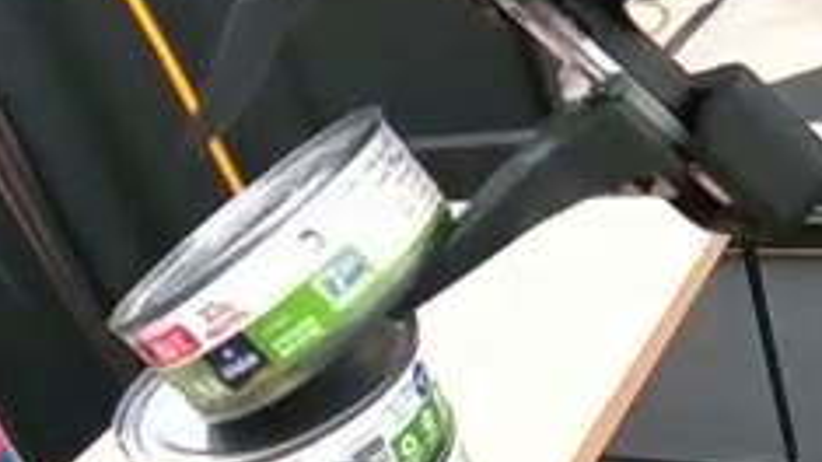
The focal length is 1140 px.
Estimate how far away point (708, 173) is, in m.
0.28
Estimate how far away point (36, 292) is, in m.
1.70
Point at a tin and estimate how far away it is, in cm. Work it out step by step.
Position in the image: (243, 313)
Endpoints: (167, 380), (415, 160)
Apparent size = √((415 − 167)² + (380 − 160)²) = 332 px
Actual size ≈ 8.0 cm
Distance from the camera = focal length × actual size / apparent size = 1140 × 8.0 / 332 = 27.5 cm
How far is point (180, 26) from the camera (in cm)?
175.7
